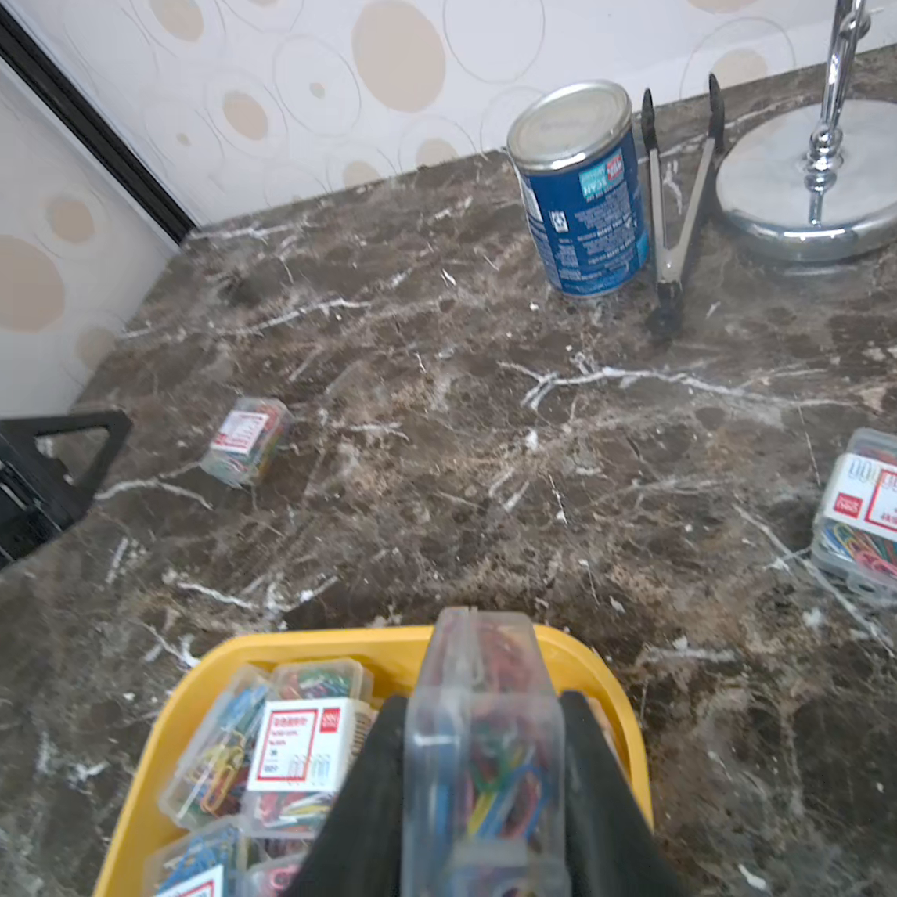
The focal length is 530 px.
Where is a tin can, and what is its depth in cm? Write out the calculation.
Location: (570, 145)
Edges: (523, 198), (639, 182)
Size in pixels = √((639 - 523)² + (198 - 182)²) = 117 px
Real size ≈ 7.9 cm
Distance from the camera = focal length × real size / size in pixels = 530 × 7.9 / 117 = 35.8 cm
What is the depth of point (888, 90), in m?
0.420
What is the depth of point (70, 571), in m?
0.461
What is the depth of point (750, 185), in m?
0.386
